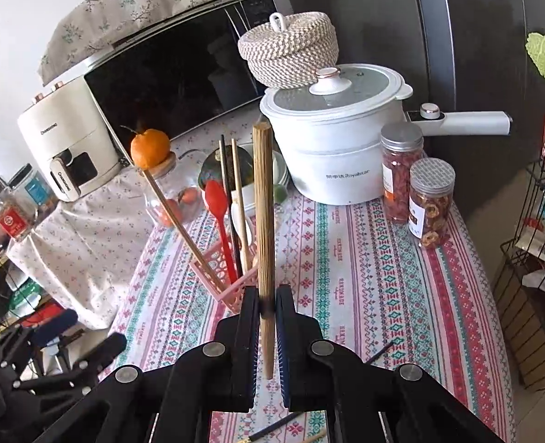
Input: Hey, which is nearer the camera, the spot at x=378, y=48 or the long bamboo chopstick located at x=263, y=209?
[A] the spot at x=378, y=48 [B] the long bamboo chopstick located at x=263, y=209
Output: [B] the long bamboo chopstick located at x=263, y=209
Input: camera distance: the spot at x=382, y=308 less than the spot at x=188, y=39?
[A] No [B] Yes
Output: [B] Yes
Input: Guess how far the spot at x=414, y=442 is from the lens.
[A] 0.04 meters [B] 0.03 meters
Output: [A] 0.04 meters
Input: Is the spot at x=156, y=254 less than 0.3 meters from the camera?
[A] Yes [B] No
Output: [B] No
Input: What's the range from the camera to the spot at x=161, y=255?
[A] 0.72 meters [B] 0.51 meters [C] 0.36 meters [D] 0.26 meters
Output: [B] 0.51 meters
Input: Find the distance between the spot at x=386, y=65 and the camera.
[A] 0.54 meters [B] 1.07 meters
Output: [A] 0.54 meters
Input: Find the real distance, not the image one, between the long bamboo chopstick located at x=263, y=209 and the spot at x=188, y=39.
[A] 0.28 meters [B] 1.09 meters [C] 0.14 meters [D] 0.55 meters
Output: [D] 0.55 meters
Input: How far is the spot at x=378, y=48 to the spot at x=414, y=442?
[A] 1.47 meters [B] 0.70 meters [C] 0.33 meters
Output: [B] 0.70 meters
